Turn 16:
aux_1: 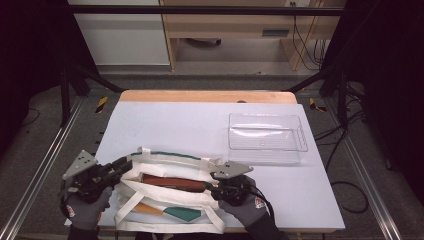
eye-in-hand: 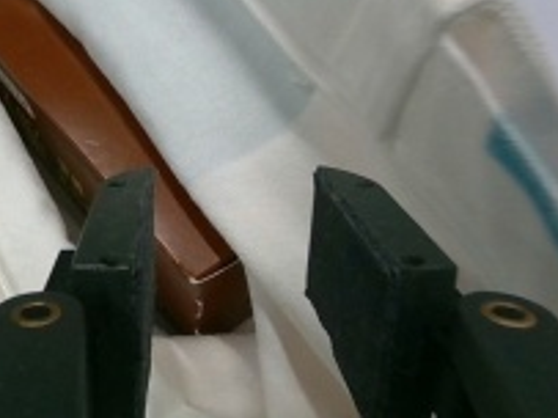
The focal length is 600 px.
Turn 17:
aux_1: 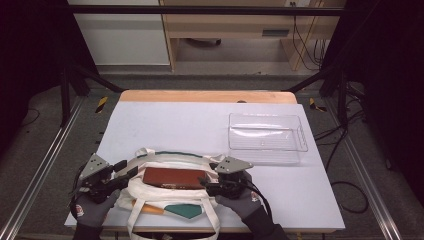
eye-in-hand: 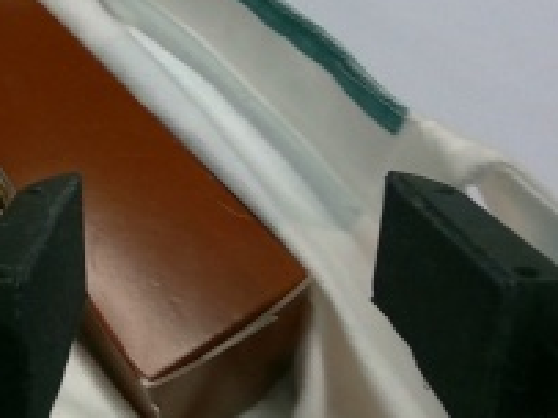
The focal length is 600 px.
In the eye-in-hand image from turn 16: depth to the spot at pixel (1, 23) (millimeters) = 201
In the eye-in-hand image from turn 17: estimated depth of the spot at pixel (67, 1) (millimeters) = 219
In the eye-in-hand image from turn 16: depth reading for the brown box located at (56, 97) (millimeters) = 183
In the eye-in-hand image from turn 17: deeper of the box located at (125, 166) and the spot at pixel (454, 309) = box located at (125, 166)
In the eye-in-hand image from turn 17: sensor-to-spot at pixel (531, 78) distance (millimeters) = 290
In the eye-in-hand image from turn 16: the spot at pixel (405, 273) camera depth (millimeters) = 74
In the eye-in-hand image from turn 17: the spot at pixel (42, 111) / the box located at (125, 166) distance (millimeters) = 38
